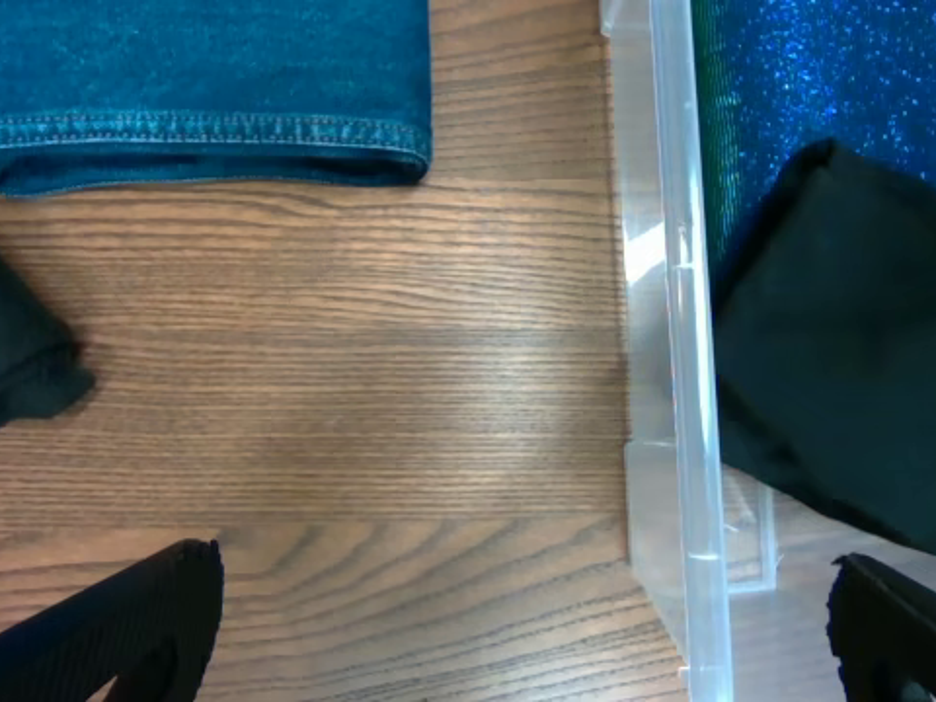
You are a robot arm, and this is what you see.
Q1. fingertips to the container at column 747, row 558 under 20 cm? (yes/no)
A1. No

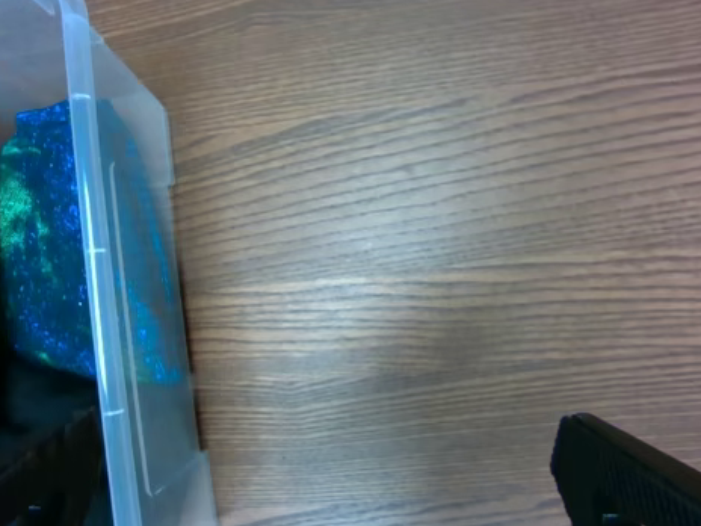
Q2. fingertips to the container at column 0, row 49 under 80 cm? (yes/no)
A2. Yes

